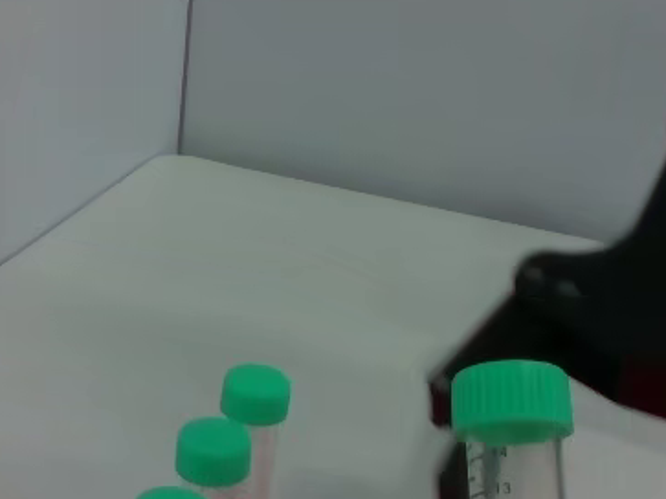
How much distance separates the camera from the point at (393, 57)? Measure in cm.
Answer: 80.0 cm
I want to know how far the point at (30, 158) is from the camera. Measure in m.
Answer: 0.633 m
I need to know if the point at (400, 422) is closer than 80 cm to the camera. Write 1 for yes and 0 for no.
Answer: 1
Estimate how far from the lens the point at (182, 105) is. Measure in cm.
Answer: 84.8 cm
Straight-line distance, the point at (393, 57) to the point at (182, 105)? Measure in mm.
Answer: 165 mm
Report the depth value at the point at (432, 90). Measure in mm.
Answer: 803 mm
